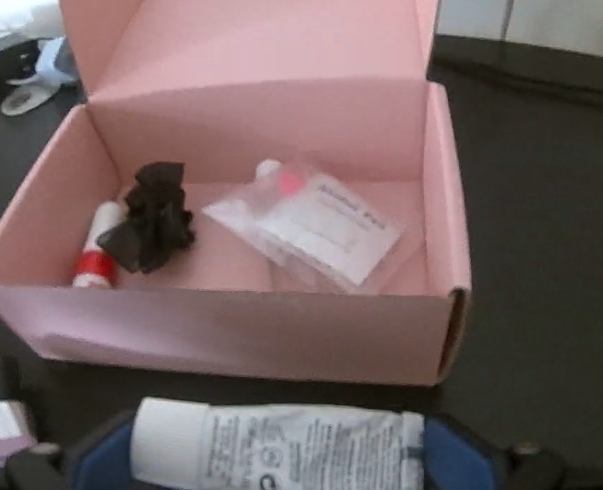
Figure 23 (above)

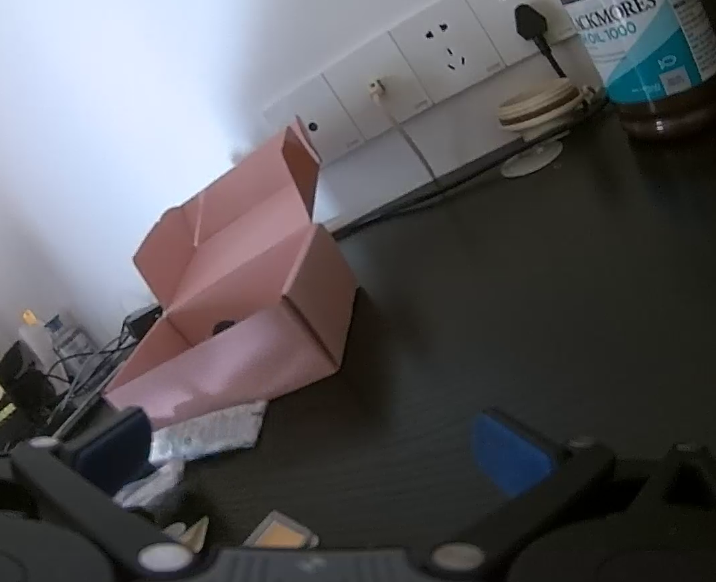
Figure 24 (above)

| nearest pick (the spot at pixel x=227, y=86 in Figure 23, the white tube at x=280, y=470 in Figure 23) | the white tube at x=280, y=470 in Figure 23 |
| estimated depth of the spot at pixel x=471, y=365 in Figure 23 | 0.18 m |
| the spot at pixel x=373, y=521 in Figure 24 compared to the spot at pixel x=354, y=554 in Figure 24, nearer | the spot at pixel x=354, y=554 in Figure 24 |
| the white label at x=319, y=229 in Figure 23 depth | 0.21 m |
